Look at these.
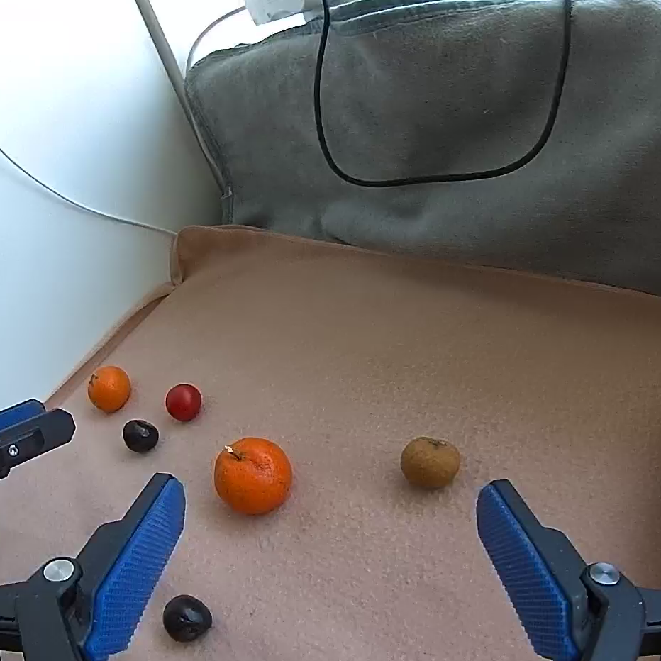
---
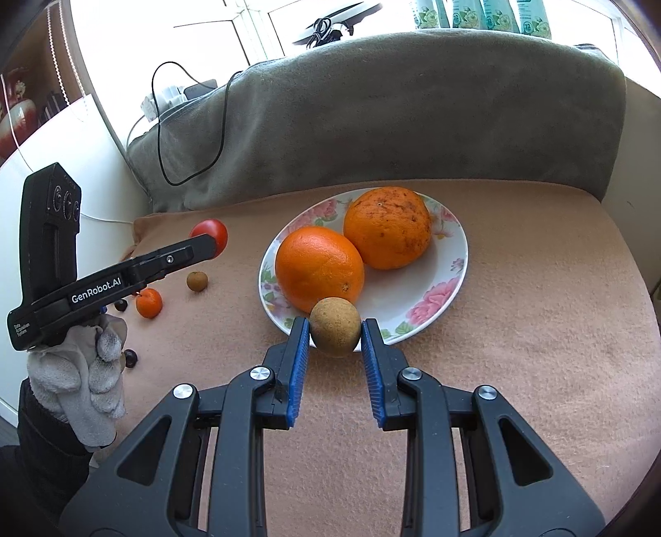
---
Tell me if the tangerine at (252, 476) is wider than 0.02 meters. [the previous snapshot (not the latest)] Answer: yes
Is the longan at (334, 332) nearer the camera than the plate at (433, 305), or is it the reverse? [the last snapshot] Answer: Between the longan at (334, 332) and the plate at (433, 305), the one closer to the camera is the longan.
